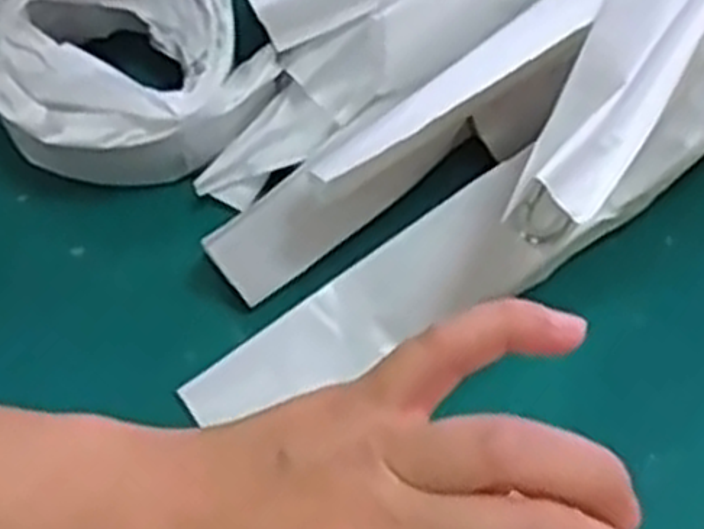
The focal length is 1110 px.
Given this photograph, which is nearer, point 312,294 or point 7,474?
point 7,474

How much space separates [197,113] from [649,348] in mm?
190

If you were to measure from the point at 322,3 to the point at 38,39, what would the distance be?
0.350 feet

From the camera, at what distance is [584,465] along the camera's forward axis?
0.253 m

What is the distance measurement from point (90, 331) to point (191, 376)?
0.180 ft

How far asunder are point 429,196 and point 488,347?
0.149 meters

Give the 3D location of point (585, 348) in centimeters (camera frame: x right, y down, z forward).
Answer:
(8.8, 3.2, 41.8)

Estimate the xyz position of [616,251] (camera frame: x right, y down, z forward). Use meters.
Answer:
(0.104, -0.005, 0.433)

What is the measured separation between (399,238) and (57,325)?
143 millimetres

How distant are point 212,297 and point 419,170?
92 millimetres

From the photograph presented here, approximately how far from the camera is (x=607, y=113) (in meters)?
0.317

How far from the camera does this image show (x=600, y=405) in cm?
41.1

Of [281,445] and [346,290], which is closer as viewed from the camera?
[281,445]

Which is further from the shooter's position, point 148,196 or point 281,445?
point 148,196

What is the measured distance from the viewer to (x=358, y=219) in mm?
422

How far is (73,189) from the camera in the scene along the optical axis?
17.54 inches

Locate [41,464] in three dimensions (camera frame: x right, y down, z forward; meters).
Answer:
(-0.077, 0.050, 0.285)

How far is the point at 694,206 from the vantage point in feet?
1.437

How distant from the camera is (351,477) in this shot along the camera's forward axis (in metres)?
0.265

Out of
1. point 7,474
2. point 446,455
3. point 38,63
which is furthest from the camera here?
point 38,63

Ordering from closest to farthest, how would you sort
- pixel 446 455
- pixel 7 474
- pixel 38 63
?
pixel 446 455, pixel 7 474, pixel 38 63

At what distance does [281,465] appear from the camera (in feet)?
0.905

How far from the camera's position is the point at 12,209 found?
44.9 centimetres
